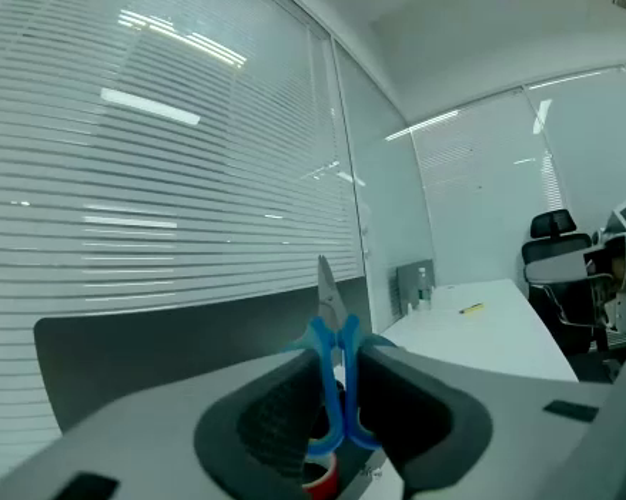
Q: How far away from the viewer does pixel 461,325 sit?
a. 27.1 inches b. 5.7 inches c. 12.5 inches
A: a.
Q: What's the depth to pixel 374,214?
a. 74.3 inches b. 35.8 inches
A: b.
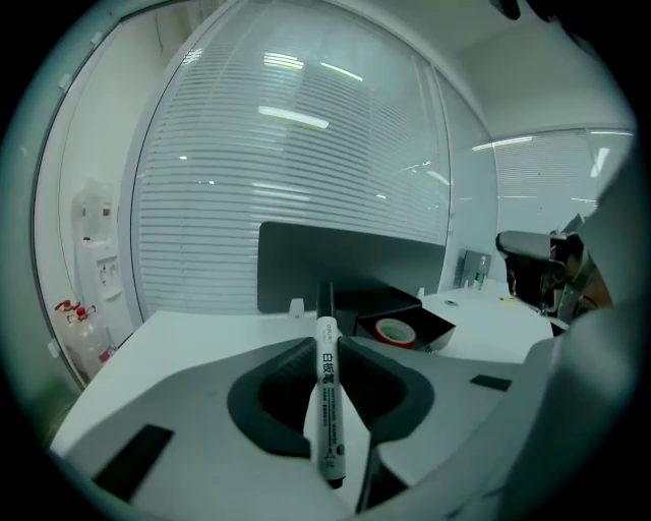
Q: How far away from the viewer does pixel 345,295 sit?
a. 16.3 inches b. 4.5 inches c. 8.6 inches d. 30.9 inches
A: a.
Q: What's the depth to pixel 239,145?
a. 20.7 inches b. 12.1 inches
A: b.
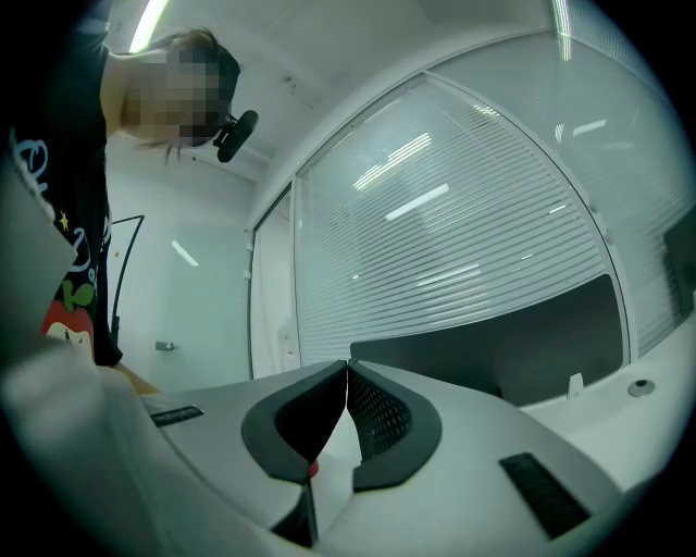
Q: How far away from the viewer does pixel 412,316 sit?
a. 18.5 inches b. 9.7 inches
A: a.
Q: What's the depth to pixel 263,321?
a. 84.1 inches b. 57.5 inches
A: b.
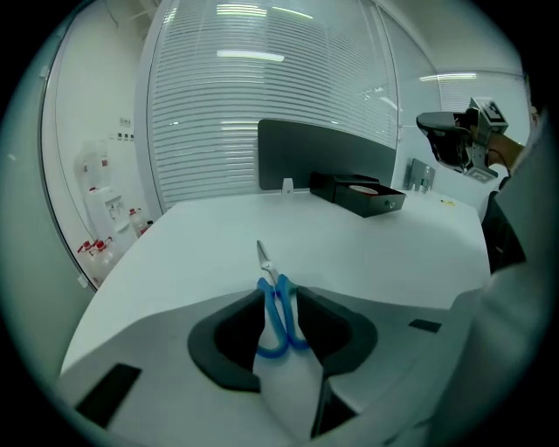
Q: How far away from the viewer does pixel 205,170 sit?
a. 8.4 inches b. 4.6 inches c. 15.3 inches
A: c.
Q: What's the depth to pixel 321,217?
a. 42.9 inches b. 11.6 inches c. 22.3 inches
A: b.
